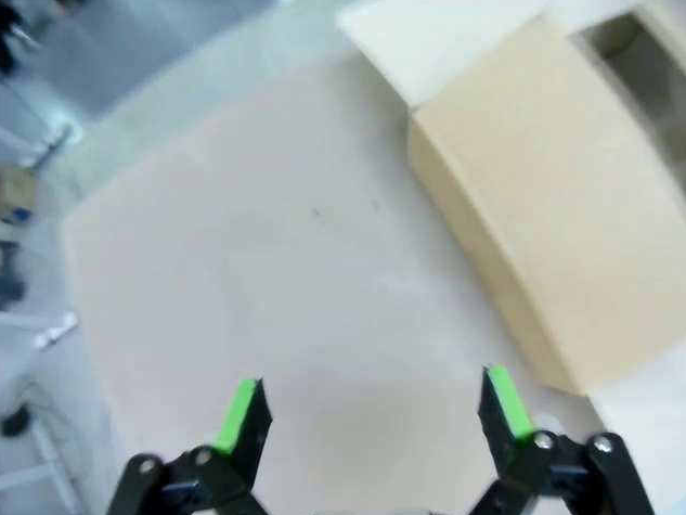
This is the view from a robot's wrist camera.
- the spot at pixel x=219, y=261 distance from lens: 387 millimetres
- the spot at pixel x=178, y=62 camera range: 1522 millimetres
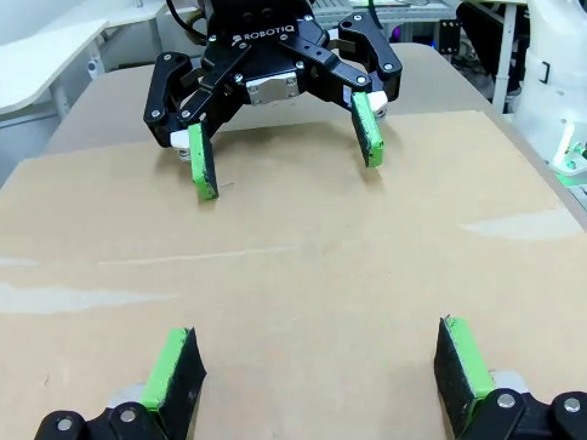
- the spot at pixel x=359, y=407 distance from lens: 128 millimetres
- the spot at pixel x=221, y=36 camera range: 285 millimetres
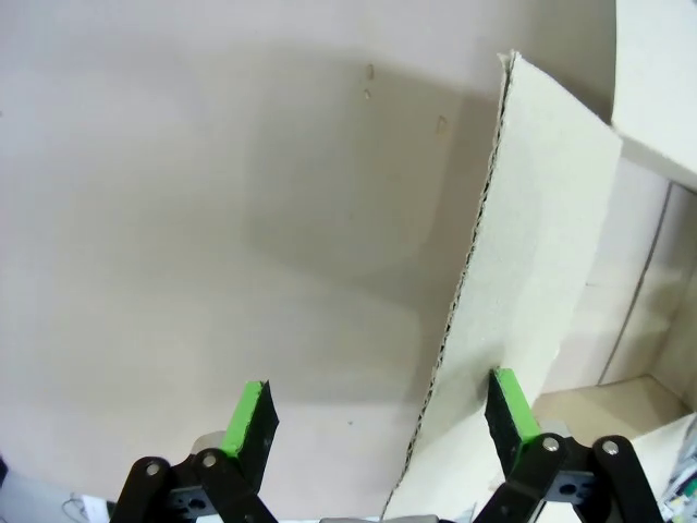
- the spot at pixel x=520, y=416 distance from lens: 114 millimetres
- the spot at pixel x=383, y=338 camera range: 298 millimetres
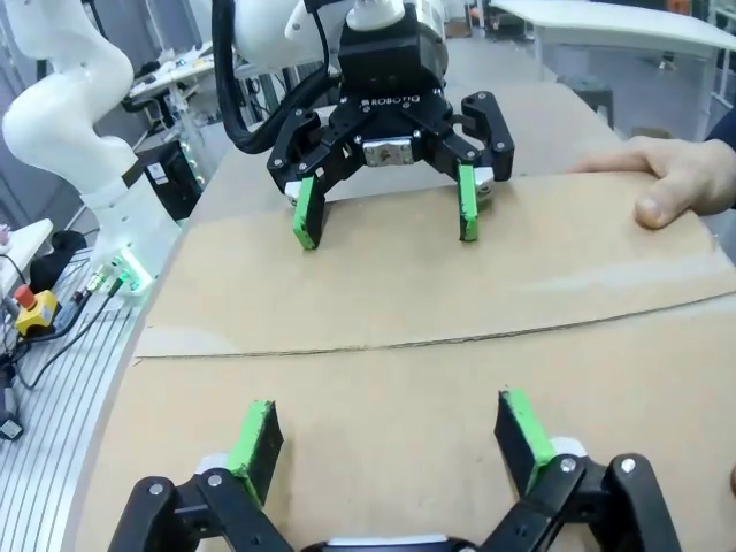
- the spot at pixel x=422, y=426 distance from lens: 179 millimetres
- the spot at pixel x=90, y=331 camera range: 602 millimetres
